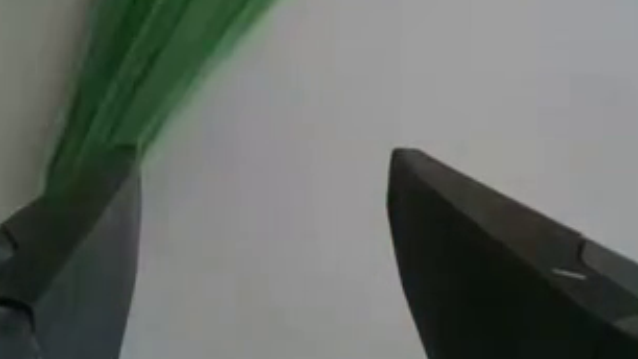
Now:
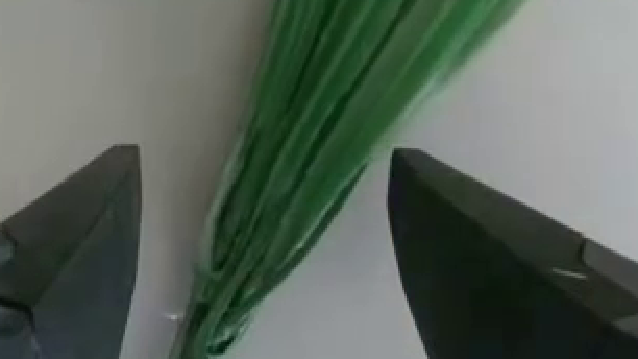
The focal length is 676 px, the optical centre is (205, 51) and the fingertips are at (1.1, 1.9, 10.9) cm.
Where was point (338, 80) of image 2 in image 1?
[144, 47]
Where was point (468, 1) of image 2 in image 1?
out of view
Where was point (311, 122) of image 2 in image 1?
[125, 80]
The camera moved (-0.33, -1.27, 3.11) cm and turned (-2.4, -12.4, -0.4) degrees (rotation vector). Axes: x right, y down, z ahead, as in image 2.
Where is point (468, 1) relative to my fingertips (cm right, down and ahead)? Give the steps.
Same point in image 1: out of view, so can't triangulate
Depth by eye ≈ 10.6 cm
Right of the camera = (x − centre x) × depth ÷ focal length = (468 − 205) × 10.6 ÷ 676 = 4.1 cm
Down from the camera = (y − centre y) × depth ÷ focal length = (1 − 51) × 10.6 ÷ 676 = -0.8 cm
Offset = (right, down, depth) − fingertips = (4.1, -0.8, 10.6) − (1.1, 1.9, 10.9) = (3.0, -2.7, -0.3) cm
Between the fingers? no
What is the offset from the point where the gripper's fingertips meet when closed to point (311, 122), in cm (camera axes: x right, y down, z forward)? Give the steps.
Same point in image 1: (125, 80)
Lens distortion: small
Without the rotation = (125, 80) rotated by (2.4, 12.4, 0.4) degrees = (272, 51)
Disparity in y = 51 − 122 = -71 px
Pixels from centre = 51 − 51 = 0 px
Depth = (focal length × move down − pixels from centre × move ahead) ÷ disparity = (676 × (-1.27) − 0 × 3.11) ÷ (-71) = (-858.52 − 0) ÷ (-71) = -858.52 ÷ (-71) = 12.1 cm
Right of the camera = (x − centre x) × depth ÷ focal length = (311 − 205) × 12.1 ÷ 676 = 1.9 cm
Down from the camera = (y − centre y) × depth ÷ focal length = (122 − 51) × 12.1 ÷ 676 = 1.3 cm
Offset = (right, down, depth) − fingertips = (1.9, 1.3, 12.1) − (1.1, 1.9, 10.9) = (0.8, -0.6, 1.2) cm
Between the fingers? maybe
